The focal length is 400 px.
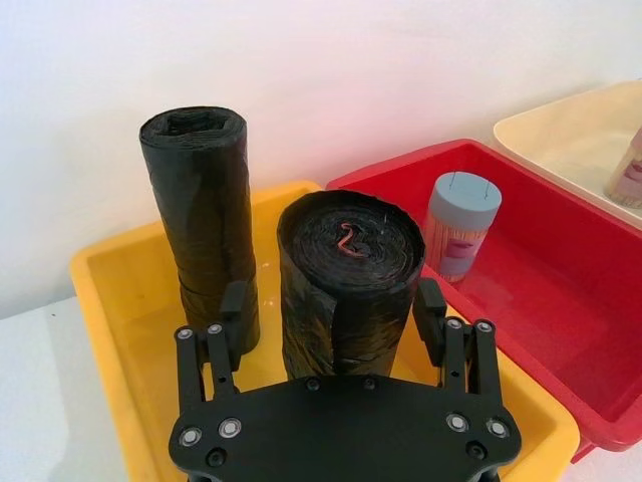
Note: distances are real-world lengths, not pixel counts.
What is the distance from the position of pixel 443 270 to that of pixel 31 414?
30.6 centimetres

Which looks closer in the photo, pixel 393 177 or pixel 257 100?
pixel 257 100

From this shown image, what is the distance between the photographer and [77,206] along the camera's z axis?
27.7cm

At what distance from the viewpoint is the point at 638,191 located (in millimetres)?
430

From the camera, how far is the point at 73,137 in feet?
0.817

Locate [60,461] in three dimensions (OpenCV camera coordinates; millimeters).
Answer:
(-149, 126, 224)

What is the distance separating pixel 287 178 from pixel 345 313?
0.850 ft

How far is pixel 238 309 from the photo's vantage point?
6.28 inches

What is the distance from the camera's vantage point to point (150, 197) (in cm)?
30.2

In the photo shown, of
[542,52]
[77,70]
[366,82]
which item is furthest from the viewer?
[542,52]

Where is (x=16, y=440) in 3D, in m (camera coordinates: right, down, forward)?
(-0.179, 0.117, 0.231)

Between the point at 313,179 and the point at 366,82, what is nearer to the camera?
the point at 366,82

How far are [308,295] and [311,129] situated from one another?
0.257 metres

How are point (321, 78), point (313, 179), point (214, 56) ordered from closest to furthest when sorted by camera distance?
1. point (214, 56)
2. point (321, 78)
3. point (313, 179)

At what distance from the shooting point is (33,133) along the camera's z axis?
0.237 meters

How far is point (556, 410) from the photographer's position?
0.185 m

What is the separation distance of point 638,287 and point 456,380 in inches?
10.12

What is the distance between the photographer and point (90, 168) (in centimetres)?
26.6

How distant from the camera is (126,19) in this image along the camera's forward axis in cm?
22.6

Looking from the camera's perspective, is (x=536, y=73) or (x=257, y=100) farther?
(x=536, y=73)

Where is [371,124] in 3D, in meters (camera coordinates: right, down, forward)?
(0.049, -0.112, 0.374)

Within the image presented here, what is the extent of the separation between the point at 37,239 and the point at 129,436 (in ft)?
0.594

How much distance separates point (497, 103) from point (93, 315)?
0.457 metres
